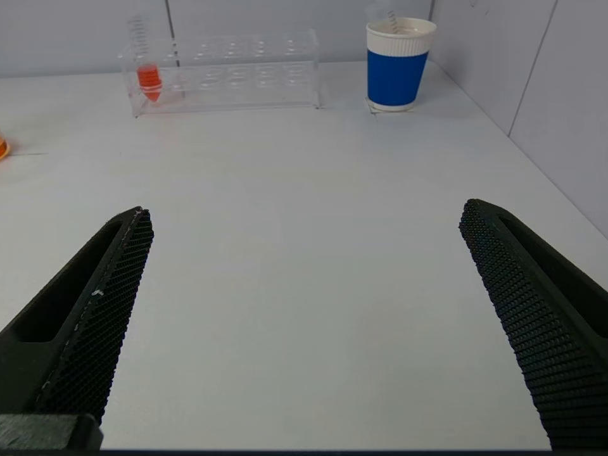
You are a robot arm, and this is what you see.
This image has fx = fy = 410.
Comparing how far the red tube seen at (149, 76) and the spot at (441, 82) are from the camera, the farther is the spot at (441, 82).
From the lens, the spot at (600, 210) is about 342 millimeters away.
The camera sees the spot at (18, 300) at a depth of 277 millimeters.
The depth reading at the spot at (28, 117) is 514 millimeters.
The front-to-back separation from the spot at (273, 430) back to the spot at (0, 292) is 70 millimeters.
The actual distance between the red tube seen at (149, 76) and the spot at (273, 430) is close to 440 millimeters.
